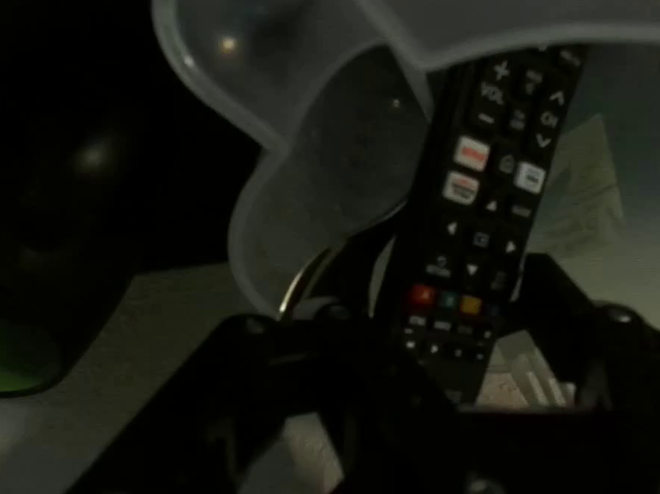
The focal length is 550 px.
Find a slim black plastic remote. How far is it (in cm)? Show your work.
Position in the image: (483, 218)
Edges: (408, 193), (531, 228)
Size in the image = sqrt((531 - 408)^2 + (228 - 193)^2) = 128 px
Actual size: about 3.8 cm
Distance = focal length * actual size / size in the image = 550 * 3.8 / 128 = 16.3 cm
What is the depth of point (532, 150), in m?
0.153
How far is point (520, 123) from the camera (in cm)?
15.1
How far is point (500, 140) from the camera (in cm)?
15.0
